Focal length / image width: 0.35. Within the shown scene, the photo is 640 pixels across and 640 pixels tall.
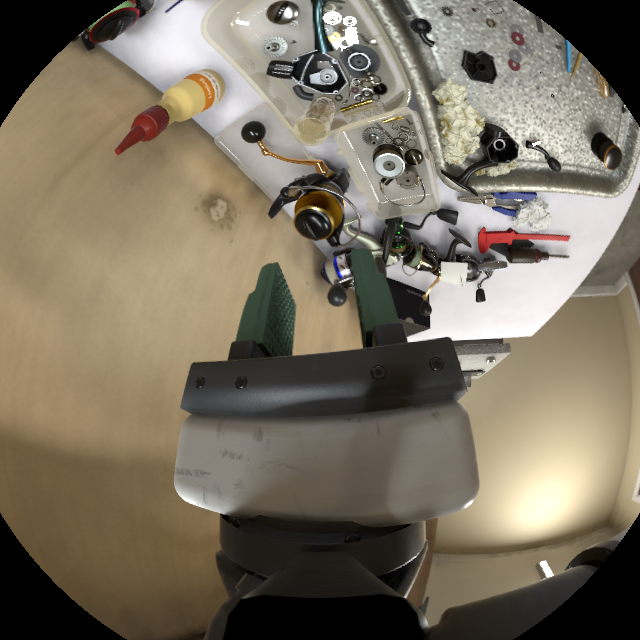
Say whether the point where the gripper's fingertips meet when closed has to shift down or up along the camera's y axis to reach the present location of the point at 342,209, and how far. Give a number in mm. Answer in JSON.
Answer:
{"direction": "up", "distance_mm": 75}

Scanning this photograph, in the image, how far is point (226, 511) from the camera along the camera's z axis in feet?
0.144

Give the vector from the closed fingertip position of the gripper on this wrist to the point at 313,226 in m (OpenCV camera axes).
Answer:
(-0.006, -0.053, 0.042)

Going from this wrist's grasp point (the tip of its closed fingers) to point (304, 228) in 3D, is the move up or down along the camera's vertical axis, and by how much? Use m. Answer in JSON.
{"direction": "up", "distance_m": 0.052}

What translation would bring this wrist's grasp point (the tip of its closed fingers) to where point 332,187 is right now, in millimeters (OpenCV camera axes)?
(11, -96, 49)

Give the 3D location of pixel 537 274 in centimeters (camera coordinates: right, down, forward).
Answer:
(43.9, -9.2, 29.6)

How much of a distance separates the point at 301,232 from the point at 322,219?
0.023 metres

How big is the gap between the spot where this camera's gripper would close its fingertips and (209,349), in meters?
0.134

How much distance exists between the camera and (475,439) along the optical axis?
1.302m

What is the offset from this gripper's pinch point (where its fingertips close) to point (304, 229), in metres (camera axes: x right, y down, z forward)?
(-0.013, -0.052, 0.046)

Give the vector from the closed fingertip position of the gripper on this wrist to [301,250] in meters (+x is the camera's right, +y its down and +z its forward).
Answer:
(-0.029, -0.085, 0.209)

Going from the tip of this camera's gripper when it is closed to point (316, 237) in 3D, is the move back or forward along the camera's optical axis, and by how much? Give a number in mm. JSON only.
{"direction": "forward", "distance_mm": 48}

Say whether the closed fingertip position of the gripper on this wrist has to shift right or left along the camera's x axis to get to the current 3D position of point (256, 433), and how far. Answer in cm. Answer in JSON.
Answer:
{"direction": "left", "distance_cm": 1.8}

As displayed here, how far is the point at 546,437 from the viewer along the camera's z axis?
0.950 m

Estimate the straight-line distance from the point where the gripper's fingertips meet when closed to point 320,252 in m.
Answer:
0.278

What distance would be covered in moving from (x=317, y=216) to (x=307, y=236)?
22 millimetres

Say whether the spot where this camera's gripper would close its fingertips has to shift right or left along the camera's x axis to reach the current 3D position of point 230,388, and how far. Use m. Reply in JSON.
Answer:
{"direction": "left", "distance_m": 0.030}

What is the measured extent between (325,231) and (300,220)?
22 mm

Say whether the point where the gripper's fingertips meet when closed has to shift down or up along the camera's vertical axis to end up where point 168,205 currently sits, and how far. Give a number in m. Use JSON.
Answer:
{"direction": "up", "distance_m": 0.081}

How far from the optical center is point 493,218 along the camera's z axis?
0.230m
